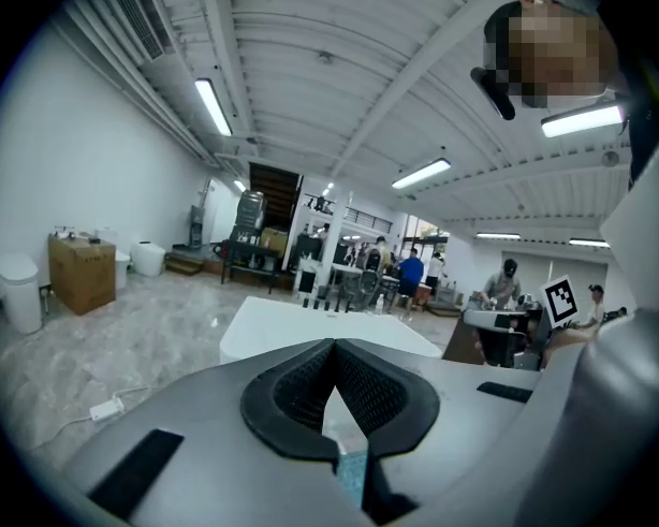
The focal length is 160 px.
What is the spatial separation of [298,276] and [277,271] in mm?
753

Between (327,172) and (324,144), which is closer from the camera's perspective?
(324,144)

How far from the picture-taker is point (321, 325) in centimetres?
115.0

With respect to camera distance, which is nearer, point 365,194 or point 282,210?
point 365,194

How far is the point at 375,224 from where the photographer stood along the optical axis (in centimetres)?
574.6

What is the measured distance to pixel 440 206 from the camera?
350.2 centimetres

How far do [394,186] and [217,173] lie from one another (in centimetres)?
486.8

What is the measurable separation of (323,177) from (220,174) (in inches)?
134.43

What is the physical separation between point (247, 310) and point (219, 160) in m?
4.02

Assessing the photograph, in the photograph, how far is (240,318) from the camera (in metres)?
0.93

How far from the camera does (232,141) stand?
262.0 centimetres

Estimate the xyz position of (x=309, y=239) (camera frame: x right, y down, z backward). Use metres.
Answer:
(-0.464, -0.553, -3.748)

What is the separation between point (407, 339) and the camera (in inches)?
46.36

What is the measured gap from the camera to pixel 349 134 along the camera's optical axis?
2.07m

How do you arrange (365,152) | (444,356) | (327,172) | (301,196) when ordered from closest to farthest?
(444,356) → (365,152) → (327,172) → (301,196)

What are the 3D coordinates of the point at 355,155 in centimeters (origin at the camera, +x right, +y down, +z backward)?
(47.5, -197.4, -259.5)

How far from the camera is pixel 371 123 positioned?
1559 mm

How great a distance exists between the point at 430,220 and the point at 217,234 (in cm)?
721.8

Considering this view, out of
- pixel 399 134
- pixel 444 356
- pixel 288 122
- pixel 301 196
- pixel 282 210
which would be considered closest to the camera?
pixel 444 356

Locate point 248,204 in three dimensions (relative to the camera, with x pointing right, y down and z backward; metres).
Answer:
(-1.822, -1.320, -3.303)

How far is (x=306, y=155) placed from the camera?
2937 mm

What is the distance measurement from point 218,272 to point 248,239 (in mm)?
1017
